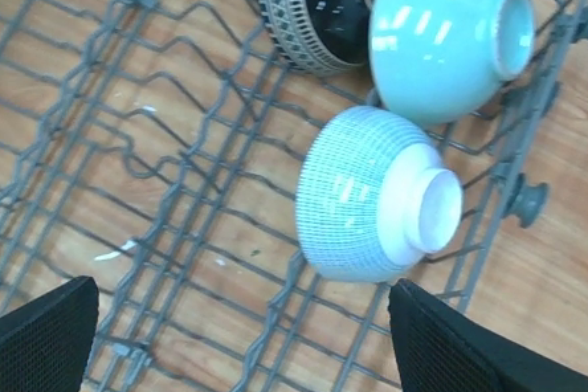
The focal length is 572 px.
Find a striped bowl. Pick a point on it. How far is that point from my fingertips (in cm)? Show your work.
Where the fingertips would meet: at (240, 290), depth: about 14.9 cm
Striped bowl: at (363, 198), depth: about 30.7 cm
Ahead = object depth - fingertip depth = 30.7 - 14.9 = 15.8 cm
Right of the fingertips: about 6.0 cm
Down from the fingertips: about -2.9 cm
Total distance = sqrt(ahead^2 + right^2 + down^2) = sqrt(15.8^2 + 6.0^2 + (-2.9)^2) = 17.1 cm
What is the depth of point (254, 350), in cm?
38.4
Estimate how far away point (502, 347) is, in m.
0.10
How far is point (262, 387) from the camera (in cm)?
37.8
